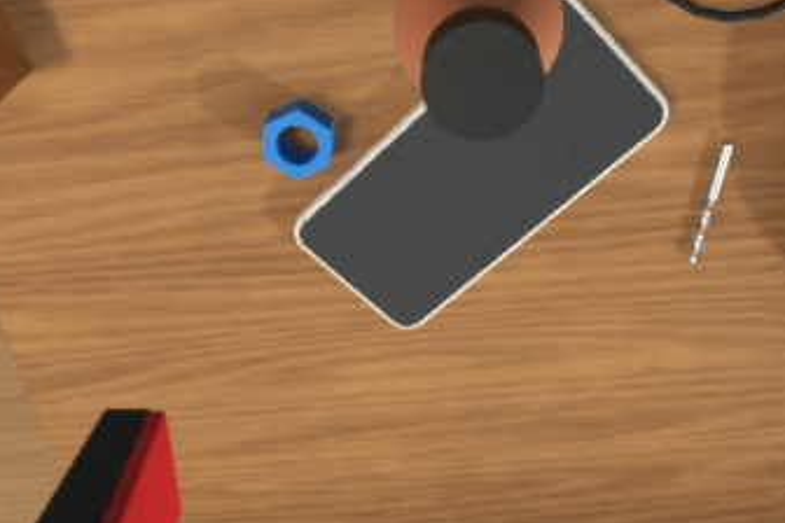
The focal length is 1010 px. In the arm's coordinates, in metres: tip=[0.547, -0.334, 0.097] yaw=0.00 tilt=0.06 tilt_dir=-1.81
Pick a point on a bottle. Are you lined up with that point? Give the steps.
Bottle: pixel (475, 8)
Going straight down, the gripper lands at: (487, 98)
Gap right in the image ≈ -0.003 m
Gap up in the image ≈ 0.018 m
Image right, in the arm's axes = (cos(yaw), sin(yaw)) = (cos(0.00), sin(0.00)) = (1.000, 0.000)
Image up, in the arm's axes = (-sin(yaw), cos(yaw)) = (0.000, 1.000)
Move = gap right * image right + gap up * image up = -0.003 * (1.000, 0.000) + 0.018 * (0.000, 1.000) = (-0.003, 0.018) m
New position = tip + move = (0.547, -0.334) + (-0.003, 0.018) = (0.544, -0.316) m
Distance to move = sqrt((-0.003)^2 + 0.018^2) = 0.018 m
Lined up (within 0.02 m)? 0.018 < 0.02, so yes
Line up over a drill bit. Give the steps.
Drill bit: pixel (711, 197)
Going straight down, the gripper lands at: (487, 98)
Gap right in the image ≈ 0.099 m
Gap up in the image ≈ -0.097 m
Image right, in the arm's axes = (cos(yaw), sin(yaw)) = (cos(0.00), sin(0.00)) = (1.000, 0.000)
Image up, in the arm's axes = (-sin(yaw), cos(yaw)) = (0.000, 1.000)
Move = gap right * image right + gap up * image up = 0.099 * (1.000, 0.000) + (-0.097) * (0.000, 1.000) = (0.099, -0.097) m
New position = tip + move = (0.547, -0.334) + (0.099, -0.097) = (0.646, -0.431) m
Distance to move = sqrt(0.099^2 + (-0.097)^2) = 0.139 m
Lined up to begin with (within 0.02 m)? 0.139 >= 0.02, so no
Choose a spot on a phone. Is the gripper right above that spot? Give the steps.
Phone: pixel (475, 194)
Going straight down, the gripper lands at: (487, 98)
Gap right in the image ≈ 0.002 m
Gap up in the image ≈ -0.093 m
Image right, in the arm's axes = (cos(yaw), sin(yaw)) = (cos(0.00), sin(0.00)) = (1.000, 0.000)
Image up, in the arm's axes = (-sin(yaw), cos(yaw)) = (0.000, 1.000)
Move = gap right * image right + gap up * image up = 0.002 * (1.000, 0.000) + (-0.093) * (0.000, 1.000) = (0.002, -0.093) m
New position = tip + move = (0.547, -0.334) + (0.002, -0.093) = (0.549, -0.427) m
Distance to move = sqrt(0.002^2 + (-0.093)^2) = 0.093 m
Lined up (within 0.02 m)? 0.093 >= 0.02, so no
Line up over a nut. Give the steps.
Nut: pixel (288, 155)
Going straight down, the gripper lands at: (487, 98)
Gap right in the image ≈ -0.072 m
Gap up in the image ≈ -0.076 m
Image right, in the arm's axes = (cos(yaw), sin(yaw)) = (cos(0.00), sin(0.00)) = (1.000, 0.000)
Image up, in the arm's axes = (-sin(yaw), cos(yaw)) = (0.000, 1.000)
Move = gap right * image right + gap up * image up = -0.072 * (1.000, 0.000) + (-0.076) * (0.000, 1.000) = (-0.072, -0.076) m
New position = tip + move = (0.547, -0.334) + (-0.072, -0.076) = (0.475, -0.410) m
Distance to move = sqrt((-0.072)^2 + (-0.076)^2) = 0.105 m
Lined up to begin with (within 0.02 m)? 0.105 >= 0.02, so no
